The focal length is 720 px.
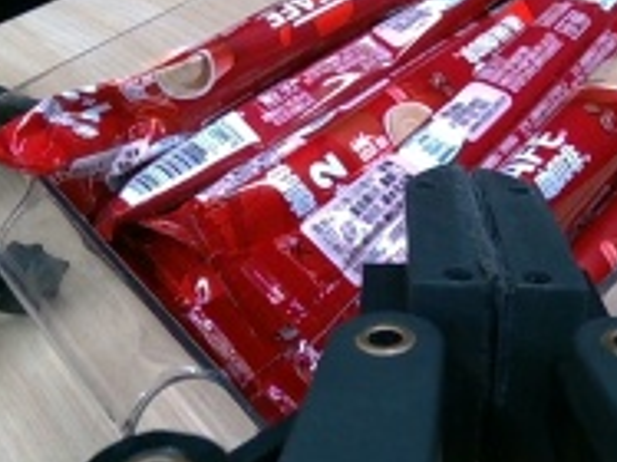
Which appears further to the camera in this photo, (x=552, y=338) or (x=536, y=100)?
(x=536, y=100)

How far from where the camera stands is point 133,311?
0.452 ft

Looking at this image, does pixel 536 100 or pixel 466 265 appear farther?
pixel 536 100

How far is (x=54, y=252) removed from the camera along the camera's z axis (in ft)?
0.51

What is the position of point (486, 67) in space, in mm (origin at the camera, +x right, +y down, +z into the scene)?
(40, -36, 154)

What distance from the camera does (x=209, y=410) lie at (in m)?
0.12

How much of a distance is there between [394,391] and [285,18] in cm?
13.4

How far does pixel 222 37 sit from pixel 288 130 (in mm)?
29

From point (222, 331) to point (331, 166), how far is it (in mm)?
38

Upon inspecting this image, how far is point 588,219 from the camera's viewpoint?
0.429ft

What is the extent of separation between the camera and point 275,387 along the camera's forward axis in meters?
0.13

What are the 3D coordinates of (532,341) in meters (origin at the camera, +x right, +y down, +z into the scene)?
(0.025, 0.012, 0.077)

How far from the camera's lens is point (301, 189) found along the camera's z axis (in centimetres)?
13.6

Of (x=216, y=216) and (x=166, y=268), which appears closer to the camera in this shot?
(x=216, y=216)

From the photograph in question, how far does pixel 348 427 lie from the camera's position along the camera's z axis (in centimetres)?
6.1

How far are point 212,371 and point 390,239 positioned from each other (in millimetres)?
37

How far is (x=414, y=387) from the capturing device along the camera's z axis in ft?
0.21
